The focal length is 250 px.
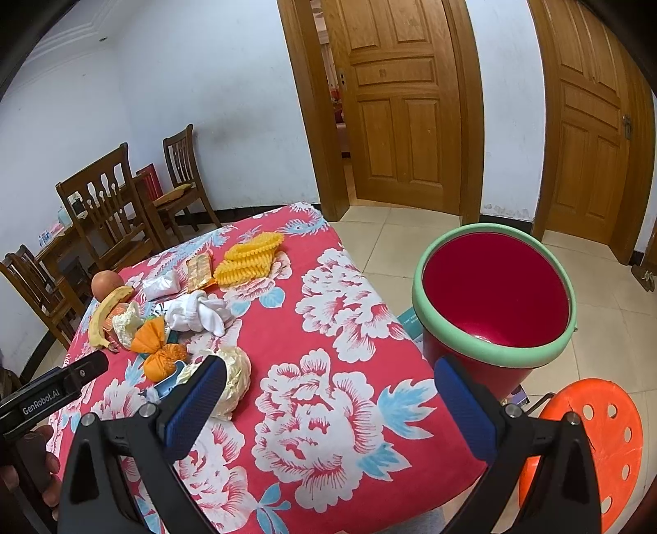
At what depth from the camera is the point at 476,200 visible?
114.3 centimetres

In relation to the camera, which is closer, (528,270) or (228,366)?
(228,366)

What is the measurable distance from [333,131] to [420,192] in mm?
684

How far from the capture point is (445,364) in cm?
9.7

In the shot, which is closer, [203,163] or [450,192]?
[450,192]

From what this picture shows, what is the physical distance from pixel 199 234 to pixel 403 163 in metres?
1.703

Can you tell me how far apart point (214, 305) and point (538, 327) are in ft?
1.587

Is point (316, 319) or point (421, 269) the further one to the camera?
point (421, 269)

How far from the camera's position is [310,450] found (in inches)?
6.22

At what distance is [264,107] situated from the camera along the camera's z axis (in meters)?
1.220

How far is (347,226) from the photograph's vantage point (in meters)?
1.547

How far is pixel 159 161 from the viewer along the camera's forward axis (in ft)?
5.639

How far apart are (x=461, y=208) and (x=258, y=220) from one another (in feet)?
4.283

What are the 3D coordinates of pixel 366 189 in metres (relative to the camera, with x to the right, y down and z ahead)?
(0.271, -0.703, 1.729)

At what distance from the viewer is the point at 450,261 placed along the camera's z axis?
0.375 metres

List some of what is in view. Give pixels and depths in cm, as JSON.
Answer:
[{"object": "red bin", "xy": [495, 306], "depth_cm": 41.0}, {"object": "crumpled paper wad", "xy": [236, 380], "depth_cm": 18.6}]

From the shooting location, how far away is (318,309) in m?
0.271

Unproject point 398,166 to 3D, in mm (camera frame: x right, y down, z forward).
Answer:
(460, -784, 1491)
